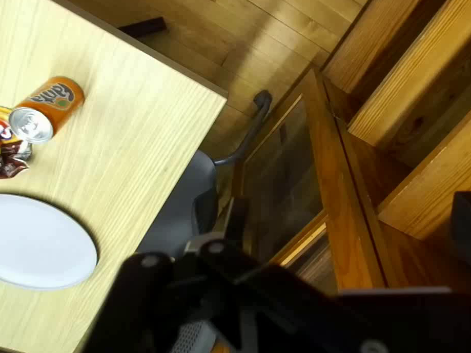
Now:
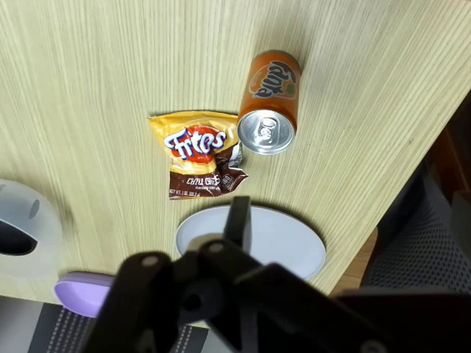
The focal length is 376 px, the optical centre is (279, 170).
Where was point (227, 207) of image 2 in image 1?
[10, 197]
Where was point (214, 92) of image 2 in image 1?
[13, 95]
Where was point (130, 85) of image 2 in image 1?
out of view
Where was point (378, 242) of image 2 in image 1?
hidden
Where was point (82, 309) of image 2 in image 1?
out of view
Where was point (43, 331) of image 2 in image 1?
out of view
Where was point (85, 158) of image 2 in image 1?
out of view
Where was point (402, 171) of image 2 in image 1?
[160, 192]
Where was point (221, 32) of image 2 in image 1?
[25, 53]
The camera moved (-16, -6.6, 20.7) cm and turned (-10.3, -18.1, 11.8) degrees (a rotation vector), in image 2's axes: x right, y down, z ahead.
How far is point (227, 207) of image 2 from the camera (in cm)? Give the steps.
In image 1: (10, 197)
Lens distortion: small
Corrected for the turn = (10, 197) rotated by (10.3, 18.1, -11.8) degrees = (164, 165)
Disparity in x = 164 − 227 = -63 px
Pixels from centre = 164 − 279 = -115 px
Depth = (focal length × move right − pixels from centre × move ahead) ÷ disparity = (376 × (-16) − (-115) × 20.7) ÷ (-63) = (-6016 − (-2380.5)) ÷ (-63) = -3635.5 ÷ (-63) = 57.7 cm
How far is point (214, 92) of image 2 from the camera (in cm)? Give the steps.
In image 1: (13, 95)
Lens distortion: small
Corrected for the turn = (13, 95) rotated by (10.3, 18.1, -11.8) degrees = (142, 78)
Disparity in x = 142 − 214 = -72 px
Pixels from centre = 142 − 279 = -137 px
Depth = (focal length × move right − pixels from centre × move ahead) ÷ disparity = (376 × (-16) − (-137) × 20.7) ÷ (-72) = (-6016 − (-2835.9)) ÷ (-72) = -3180.1 ÷ (-72) = 44.2 cm
